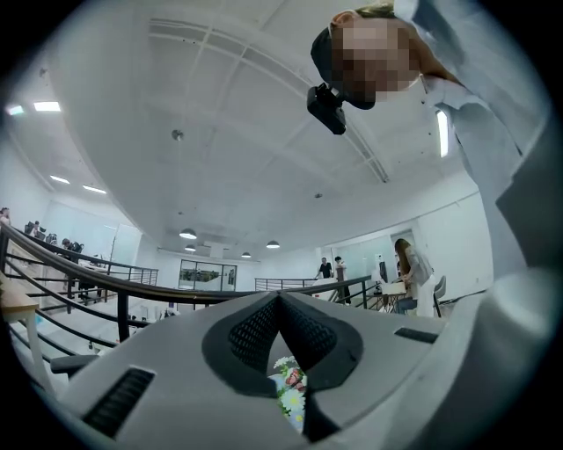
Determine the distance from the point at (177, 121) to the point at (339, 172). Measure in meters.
3.77
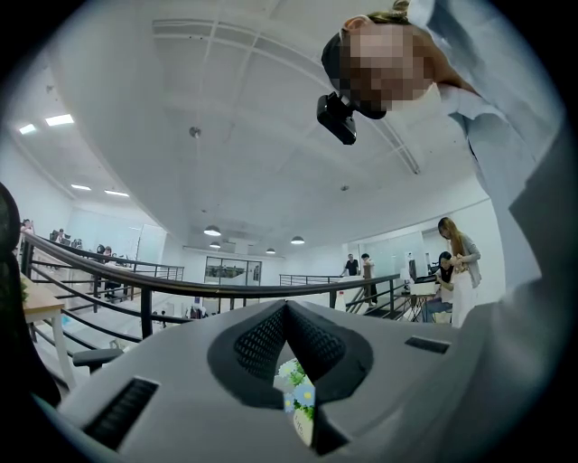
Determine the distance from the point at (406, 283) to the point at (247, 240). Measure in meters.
6.29
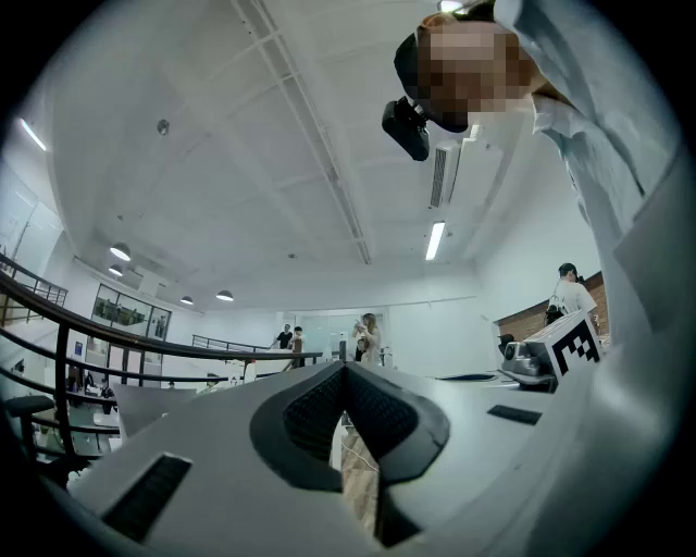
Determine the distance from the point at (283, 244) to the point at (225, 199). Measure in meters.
1.70
